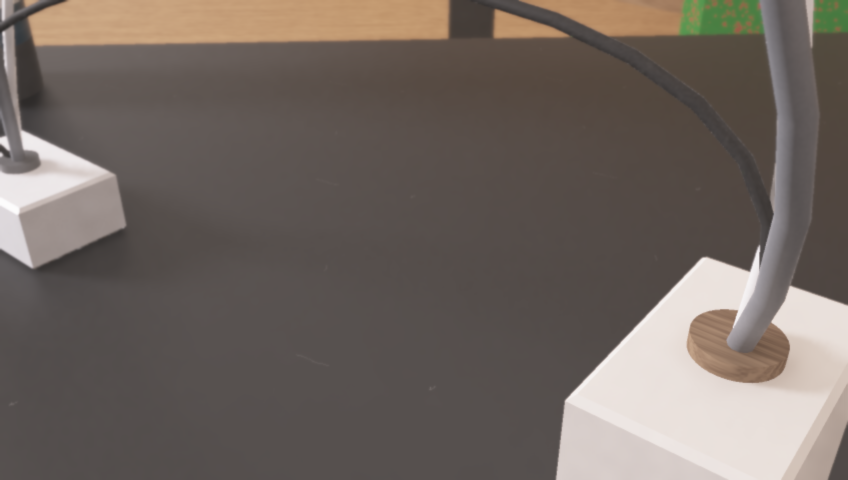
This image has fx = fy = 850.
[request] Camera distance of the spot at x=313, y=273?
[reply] Approx. 43.5 cm
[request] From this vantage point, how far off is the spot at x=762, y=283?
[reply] Approx. 18.9 cm
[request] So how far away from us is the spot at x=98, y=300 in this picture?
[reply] Approx. 41.4 cm
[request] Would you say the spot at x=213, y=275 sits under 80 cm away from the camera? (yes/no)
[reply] Yes
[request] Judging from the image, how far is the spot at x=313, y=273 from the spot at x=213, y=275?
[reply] Approx. 5.1 cm
